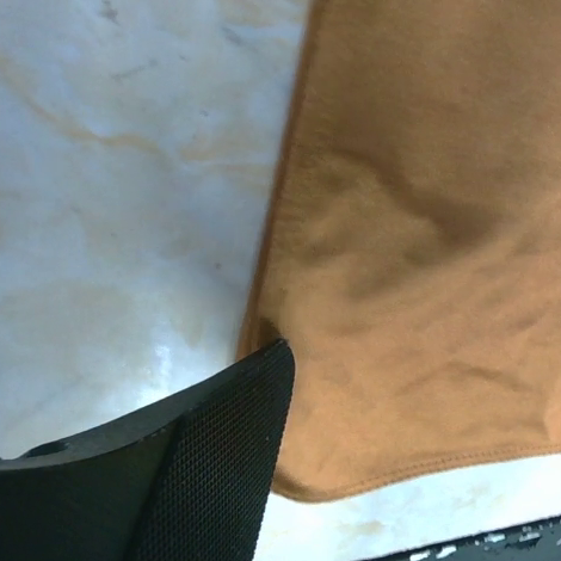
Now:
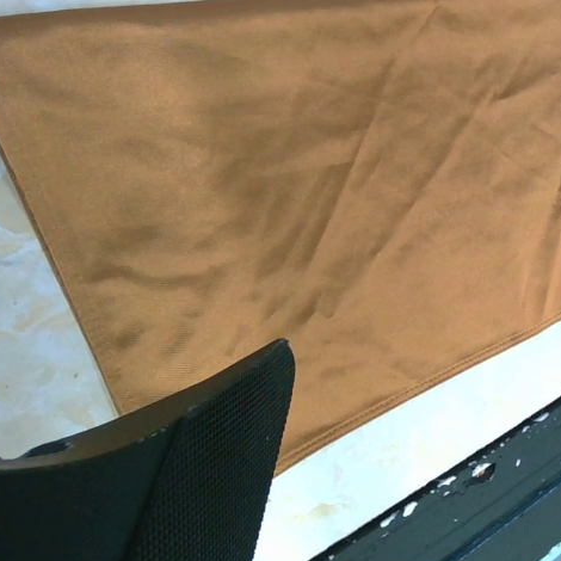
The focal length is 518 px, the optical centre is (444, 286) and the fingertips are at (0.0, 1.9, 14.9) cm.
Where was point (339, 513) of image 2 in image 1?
[383, 535]
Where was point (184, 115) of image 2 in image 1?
out of view
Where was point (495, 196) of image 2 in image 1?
out of view
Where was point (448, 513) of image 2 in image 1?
out of view
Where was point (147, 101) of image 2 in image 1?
out of view
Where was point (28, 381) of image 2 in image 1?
[149, 242]
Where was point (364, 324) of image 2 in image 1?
out of view
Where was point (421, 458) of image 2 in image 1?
[491, 509]
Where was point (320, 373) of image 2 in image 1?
[480, 394]
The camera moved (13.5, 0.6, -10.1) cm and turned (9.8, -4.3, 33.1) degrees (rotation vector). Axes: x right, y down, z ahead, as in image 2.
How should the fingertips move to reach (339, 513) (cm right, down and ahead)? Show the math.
Same point in image 1: (383, 535)
Lens distortion: small
With the camera's turn undone = (383, 535) rotated by (-9.8, 4.3, -33.1) degrees = (604, 632)
Shift in x = 604 - 339 = 265 px
Pixels from centre = 604 - 444 = 160 px
Depth = (focal length * move right - pixels from centre * move ahead) / shift = (518 * 13.5 - 160 * (-10.1)) / 265 = (6993 - (-1616)) / 265 = 8609 / 265 = 32.5 cm
Right of the camera ≈ -6.6 cm
Down from the camera ≈ 14.4 cm
From the fingertips = (right, down, depth) - fingertips = (-6.6, 14.4, 32.5) - (0.0, 1.9, 14.9) = (-6.6, 12.5, 17.6) cm
Between the fingers? no
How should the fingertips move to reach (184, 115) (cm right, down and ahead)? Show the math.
Same point in image 1: out of view, so can't triangulate
Depth by eye ≈ 24.9 cm
Right of the camera = (x - centre x) * depth / focal length = (184 - 444) * 24.9 / 518 = -12.5 cm
Down from the camera = (y - centre y) * depth / focal length = (115 - 286) * 24.9 / 518 = -8.2 cm
From the fingertips = (right, down, depth) - fingertips = (-12.5, -8.2, 24.9) - (0.0, 1.9, 14.9) = (-12.5, -10.1, 10.0) cm
Between the fingers? no
